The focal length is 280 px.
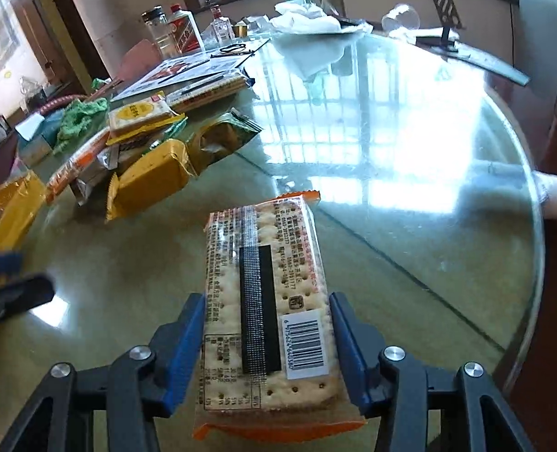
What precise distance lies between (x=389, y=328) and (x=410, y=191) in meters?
0.105

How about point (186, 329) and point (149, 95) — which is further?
point (149, 95)

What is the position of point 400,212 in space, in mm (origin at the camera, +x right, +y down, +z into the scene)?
(85, -10, 185)

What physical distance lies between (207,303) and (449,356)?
0.128 meters

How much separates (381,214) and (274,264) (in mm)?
100

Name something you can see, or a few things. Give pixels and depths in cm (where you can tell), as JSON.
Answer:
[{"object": "cracker pack", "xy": [264, 312], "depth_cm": 10.9}, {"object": "tray", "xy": [1, 207]}]

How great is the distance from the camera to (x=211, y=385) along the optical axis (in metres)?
0.090

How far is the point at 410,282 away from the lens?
152 mm

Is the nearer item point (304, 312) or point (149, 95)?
point (304, 312)

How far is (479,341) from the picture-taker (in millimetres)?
118

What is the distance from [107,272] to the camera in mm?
209

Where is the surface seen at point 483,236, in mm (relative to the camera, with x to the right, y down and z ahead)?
(141, 7, 155)

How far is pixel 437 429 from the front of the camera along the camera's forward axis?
98 millimetres

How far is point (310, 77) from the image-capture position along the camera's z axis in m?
0.352

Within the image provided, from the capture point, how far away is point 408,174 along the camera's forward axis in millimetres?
204

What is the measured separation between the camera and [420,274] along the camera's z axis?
153 mm

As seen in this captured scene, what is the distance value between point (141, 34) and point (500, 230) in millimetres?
2044

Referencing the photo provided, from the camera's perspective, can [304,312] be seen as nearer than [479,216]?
Yes
